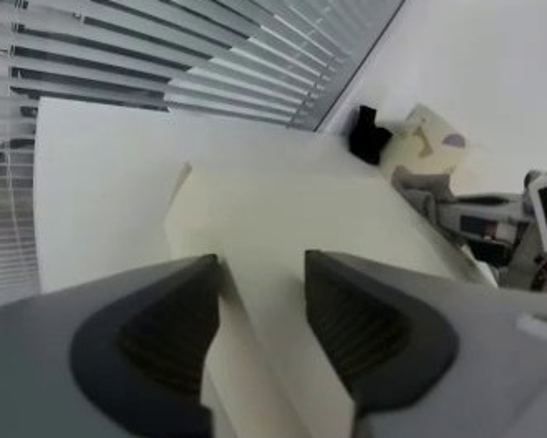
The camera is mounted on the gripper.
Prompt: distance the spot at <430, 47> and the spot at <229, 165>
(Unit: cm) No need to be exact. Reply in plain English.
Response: Close to 65 centimeters.

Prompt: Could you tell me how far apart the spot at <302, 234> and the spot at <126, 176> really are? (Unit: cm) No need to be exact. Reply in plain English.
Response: 14 centimeters or so.

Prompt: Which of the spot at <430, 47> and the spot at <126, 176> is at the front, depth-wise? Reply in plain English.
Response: The spot at <126, 176> is the nearer one.

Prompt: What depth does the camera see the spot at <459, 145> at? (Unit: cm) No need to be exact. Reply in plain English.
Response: The camera is 45 centimeters from the spot at <459, 145>.

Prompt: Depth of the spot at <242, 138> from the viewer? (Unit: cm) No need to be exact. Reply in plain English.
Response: Around 32 centimeters.

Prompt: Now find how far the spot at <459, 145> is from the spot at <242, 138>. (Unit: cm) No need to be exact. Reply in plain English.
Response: Looks like 46 centimeters.

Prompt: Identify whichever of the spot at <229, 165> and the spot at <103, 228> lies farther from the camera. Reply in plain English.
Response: Probably the spot at <229, 165>.

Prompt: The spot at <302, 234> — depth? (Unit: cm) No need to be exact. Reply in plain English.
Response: Somewhere near 14 centimeters.

